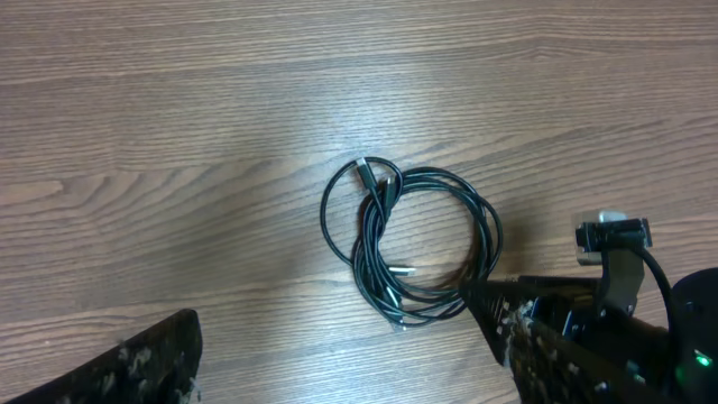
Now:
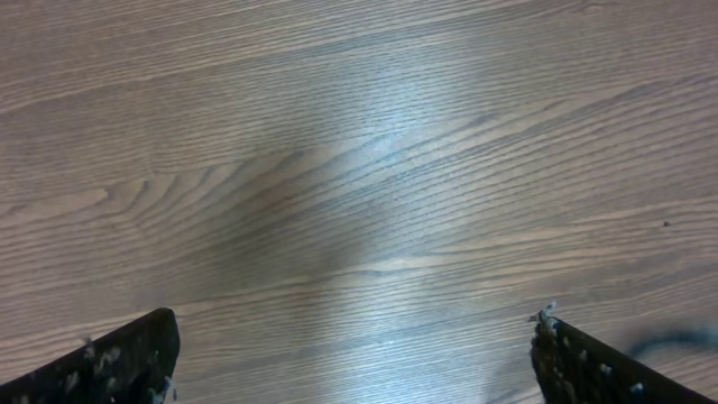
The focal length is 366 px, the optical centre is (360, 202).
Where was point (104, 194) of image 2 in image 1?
[59, 187]
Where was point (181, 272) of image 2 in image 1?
[135, 271]
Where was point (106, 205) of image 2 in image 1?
[59, 199]
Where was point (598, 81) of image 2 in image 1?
[543, 121]
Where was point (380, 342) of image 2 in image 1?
[333, 351]
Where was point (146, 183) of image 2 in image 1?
[107, 179]
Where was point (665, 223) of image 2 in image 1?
hidden
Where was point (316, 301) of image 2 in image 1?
[273, 308]
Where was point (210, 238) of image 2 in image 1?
[169, 239]
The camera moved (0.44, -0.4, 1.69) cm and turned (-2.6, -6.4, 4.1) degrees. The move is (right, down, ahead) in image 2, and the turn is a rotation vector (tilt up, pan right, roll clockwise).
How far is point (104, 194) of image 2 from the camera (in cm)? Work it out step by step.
In image 1: (59, 187)
Lens distortion: small
Corrected for the turn = (59, 187) rotated by (2.6, 6.4, -4.1) degrees = (121, 191)
Parallax in x = 121 − 104 = 17 px
Pixels from centre = 121 − 360 = -239 px
Depth = (focal length × move right − pixels from centre × move ahead) ÷ parallax = (366 × 0.44 − (-239) × 1.69) ÷ 17 = (161.04 − (-403.91)) ÷ 17 = 564.95 ÷ 17 = 33.2 cm
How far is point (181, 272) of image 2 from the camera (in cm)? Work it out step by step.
In image 1: (135, 271)
Lens distortion: small
Corrected for the turn = (135, 271) rotated by (2.6, 6.4, -4.1) degrees = (194, 264)
Parallax in x = 194 − 181 = 13 px
Pixels from centre = 194 − 360 = -166 px
Depth = (focal length × move right − pixels from centre × move ahead) ÷ parallax = (366 × 0.44 − (-166) × 1.69) ÷ 13 = (161.04 − (-280.54)) ÷ 13 = 441.58 ÷ 13 = 34.0 cm
